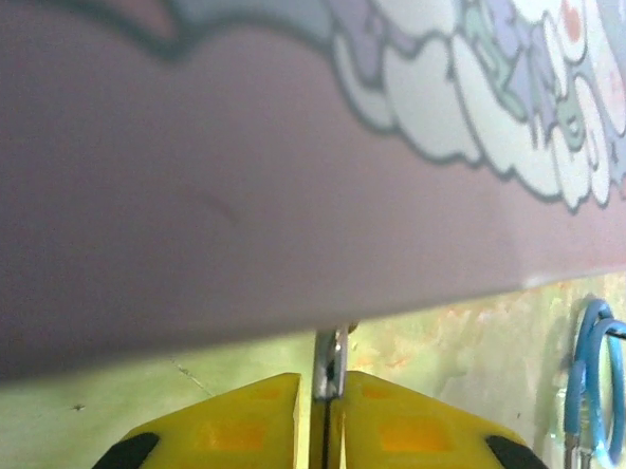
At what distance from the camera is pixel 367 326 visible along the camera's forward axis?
139 millimetres

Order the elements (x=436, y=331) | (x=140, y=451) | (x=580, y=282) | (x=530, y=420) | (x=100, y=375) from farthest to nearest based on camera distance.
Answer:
(x=580, y=282) > (x=530, y=420) > (x=436, y=331) > (x=100, y=375) > (x=140, y=451)

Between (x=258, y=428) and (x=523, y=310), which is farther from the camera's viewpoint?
(x=523, y=310)

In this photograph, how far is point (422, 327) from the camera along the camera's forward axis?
163 millimetres

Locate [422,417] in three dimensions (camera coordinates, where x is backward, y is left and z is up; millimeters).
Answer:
(-69, -18, -31)

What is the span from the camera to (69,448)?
0.076 meters

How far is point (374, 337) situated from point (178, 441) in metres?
0.090

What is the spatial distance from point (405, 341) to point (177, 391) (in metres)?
0.091

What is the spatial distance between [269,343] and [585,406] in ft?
0.921

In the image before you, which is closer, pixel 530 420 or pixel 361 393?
pixel 361 393

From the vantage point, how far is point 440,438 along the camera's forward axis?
6.8 cm

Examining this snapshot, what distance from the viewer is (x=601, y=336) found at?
0.307m

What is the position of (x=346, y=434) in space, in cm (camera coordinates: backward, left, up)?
(-7.1, -0.6, -3.5)

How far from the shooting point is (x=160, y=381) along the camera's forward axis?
0.089 meters

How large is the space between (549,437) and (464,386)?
0.403 ft

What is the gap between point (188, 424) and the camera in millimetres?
66

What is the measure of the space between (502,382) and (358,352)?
12.0cm

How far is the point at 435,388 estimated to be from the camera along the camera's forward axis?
6.56 inches

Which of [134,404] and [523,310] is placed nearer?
[134,404]

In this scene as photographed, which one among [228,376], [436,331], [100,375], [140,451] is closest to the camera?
[140,451]

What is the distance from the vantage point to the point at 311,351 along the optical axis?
0.397ft

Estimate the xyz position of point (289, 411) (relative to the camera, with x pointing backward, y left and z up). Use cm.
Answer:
(-7.1, 0.4, -3.0)
